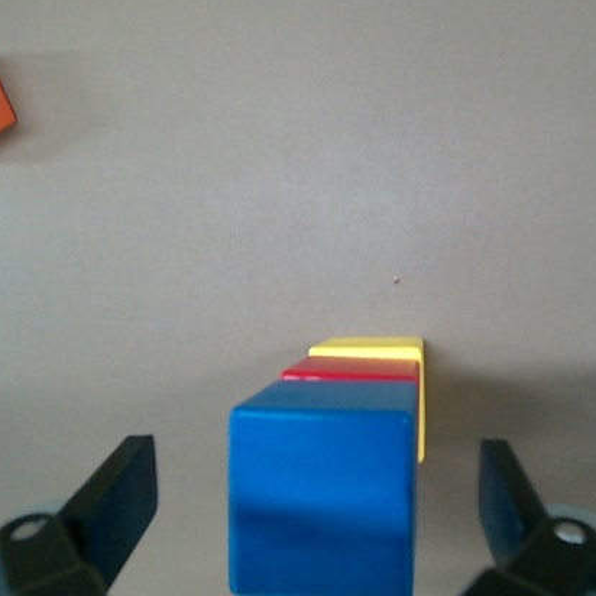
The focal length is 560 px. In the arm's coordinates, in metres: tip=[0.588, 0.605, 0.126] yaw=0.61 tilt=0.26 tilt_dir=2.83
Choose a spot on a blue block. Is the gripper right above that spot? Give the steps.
Blue block: at (323, 452)
Spot straight below the gripper: (324, 454)
Offset right in the picture: about 0.007 m
Offset up in the picture: about 0.008 m
Picture right, in the arm's axes = (cos(yaw), sin(yaw)) = (cos(0.61), sin(0.61)) = (0.820, 0.573)
Picture up, in the arm's axes = (-sin(yaw), cos(yaw)) = (-0.573, 0.820)
Move = offset right * picture right + offset up * picture up = 0.007 * (0.820, 0.573) + 0.008 * (-0.573, 0.820) = (0.001, 0.011) m
Target = tip + move = (0.588, 0.605) + (0.001, 0.011) = (0.589, 0.616) m
Length of the move = sqrt(0.001^2 + 0.011^2) = 0.011 m
Lined up (within 0.02 m)? 0.011 < 0.02, so yes
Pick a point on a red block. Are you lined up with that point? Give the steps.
Red block: at (314, 368)
Spot straight below the gripper: (324, 454)
Offset right in the picture: about -0.010 m
Offset up in the picture: about 0.022 m
Picture right, in the arm's axes = (cos(yaw), sin(yaw)) = (cos(0.61), sin(0.61)) = (0.820, 0.573)
Picture up, in the arm's axes = (-sin(yaw), cos(yaw)) = (-0.573, 0.820)
Move = offset right * picture right + offset up * picture up = -0.010 * (0.820, 0.573) + 0.022 * (-0.573, 0.820) = (-0.021, 0.012) m
Target = tip + move = (0.588, 0.605) + (-0.021, 0.012) = (0.567, 0.617) m
Length of the move = sqrt((-0.021)^2 + 0.012^2) = 0.024 m
Lined up (within 0.02 m)? 0.024 >= 0.02, so no
